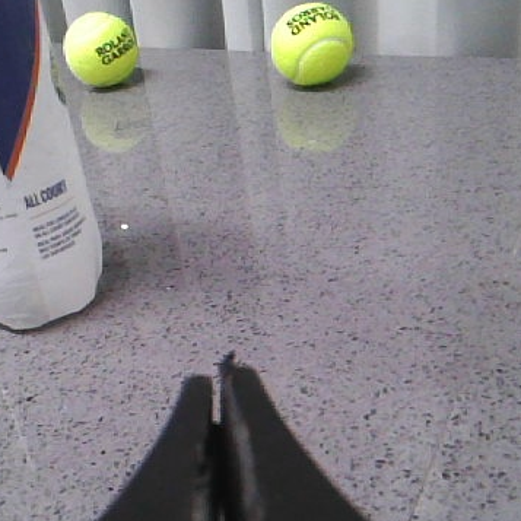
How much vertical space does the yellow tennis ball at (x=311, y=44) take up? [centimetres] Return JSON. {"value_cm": 6.0}
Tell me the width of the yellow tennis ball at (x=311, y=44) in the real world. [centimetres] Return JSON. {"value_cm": 6.6}
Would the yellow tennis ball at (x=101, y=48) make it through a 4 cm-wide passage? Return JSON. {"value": false}
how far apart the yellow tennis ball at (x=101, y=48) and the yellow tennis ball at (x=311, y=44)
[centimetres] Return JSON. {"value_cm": 19.4}
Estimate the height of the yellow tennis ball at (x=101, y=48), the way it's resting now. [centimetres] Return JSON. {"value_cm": 5.8}
